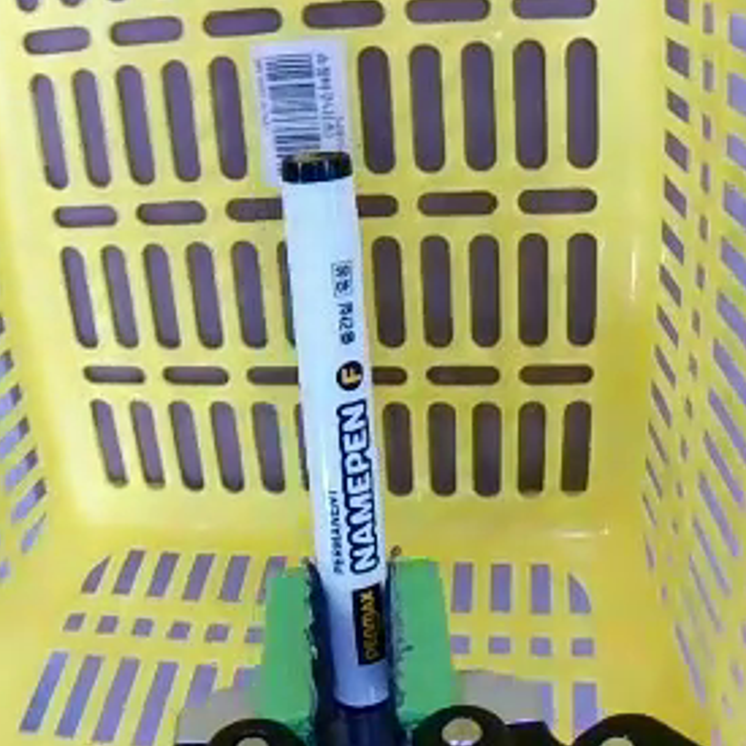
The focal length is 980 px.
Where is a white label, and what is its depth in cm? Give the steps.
Position in the image: (302, 74)
Opposite edges: (261, 116), (345, 107)
Apparent size = √((345 − 261)² + (116 − 107)²) = 84 px
Real size ≈ 2.4 cm
Depth = focal length × real size ÷ apparent size = 980 × 2.4 ÷ 84 = 28.0 cm
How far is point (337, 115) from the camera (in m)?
0.268
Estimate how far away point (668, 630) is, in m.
0.266
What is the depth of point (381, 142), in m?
0.270
